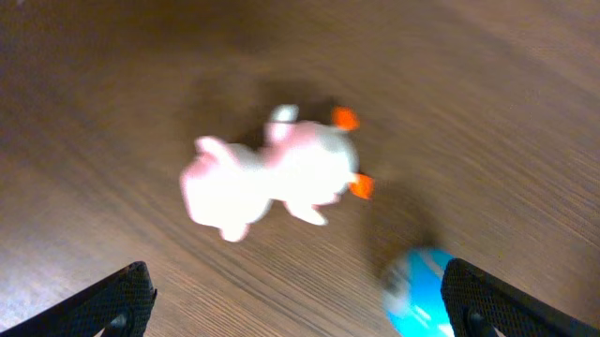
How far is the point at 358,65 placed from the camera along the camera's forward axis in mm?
238

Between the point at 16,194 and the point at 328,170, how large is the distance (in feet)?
0.758

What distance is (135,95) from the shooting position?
0.760 feet

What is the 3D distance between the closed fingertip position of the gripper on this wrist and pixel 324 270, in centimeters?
13.5

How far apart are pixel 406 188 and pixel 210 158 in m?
0.144

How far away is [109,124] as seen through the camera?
0.752 ft

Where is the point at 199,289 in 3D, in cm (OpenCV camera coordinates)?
(-7.4, 8.7, 22.0)

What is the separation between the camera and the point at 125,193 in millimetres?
225

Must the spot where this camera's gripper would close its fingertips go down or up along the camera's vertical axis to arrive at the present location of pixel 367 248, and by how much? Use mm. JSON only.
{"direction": "down", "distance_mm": 25}

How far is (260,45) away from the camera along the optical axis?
0.238m

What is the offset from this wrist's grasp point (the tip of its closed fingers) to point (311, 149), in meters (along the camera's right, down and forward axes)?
(0.007, -0.046, 0.085)

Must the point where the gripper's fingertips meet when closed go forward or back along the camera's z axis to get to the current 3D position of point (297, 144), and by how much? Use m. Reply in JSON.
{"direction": "forward", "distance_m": 0.088}

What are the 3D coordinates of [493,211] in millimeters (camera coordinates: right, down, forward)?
(146, 32, 229)

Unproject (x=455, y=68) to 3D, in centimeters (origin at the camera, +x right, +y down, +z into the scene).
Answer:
(12.2, -8.0, 23.9)

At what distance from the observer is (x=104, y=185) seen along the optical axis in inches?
8.85

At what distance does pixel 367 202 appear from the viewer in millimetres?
228

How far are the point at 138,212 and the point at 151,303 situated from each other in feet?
0.486

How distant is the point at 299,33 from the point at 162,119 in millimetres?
125

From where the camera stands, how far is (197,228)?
0.223m

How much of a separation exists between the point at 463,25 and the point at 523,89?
0.228ft

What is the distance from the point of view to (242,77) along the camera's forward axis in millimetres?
235

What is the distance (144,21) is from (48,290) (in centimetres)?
21.4
